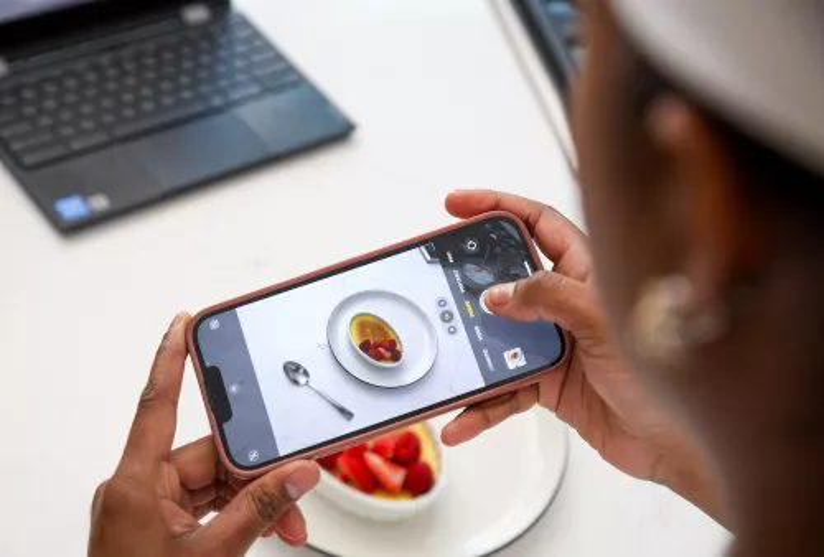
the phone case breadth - 6.9 centimetres
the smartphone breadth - 6.9 centimetres
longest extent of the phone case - 14.6 centimetres
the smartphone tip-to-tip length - 14.8 centimetres
